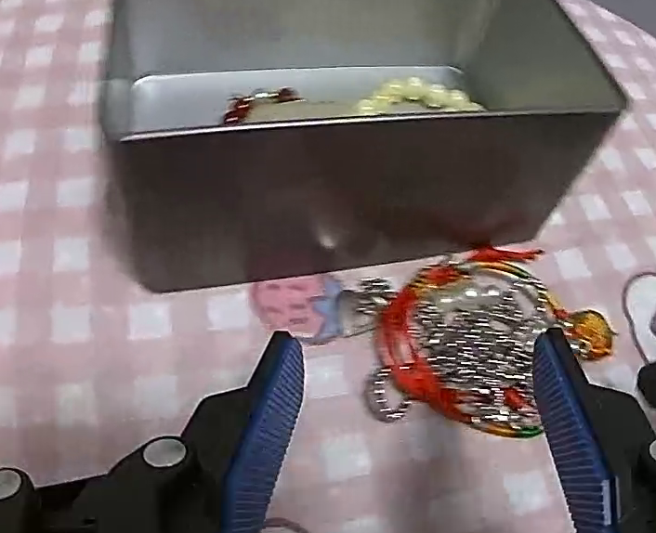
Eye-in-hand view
In this photo, of point (485, 83) and point (124, 151), the one closer to the camera is point (124, 151).
In this photo, of point (483, 229) and point (263, 144), the one closer to the camera is point (263, 144).
In this photo, of point (651, 110) and point (548, 367), the one closer to the camera is point (548, 367).
Point (333, 515) has a depth from the camera of 14.2cm.
distance from point (651, 110) to point (483, 229) is roughly 15.3cm
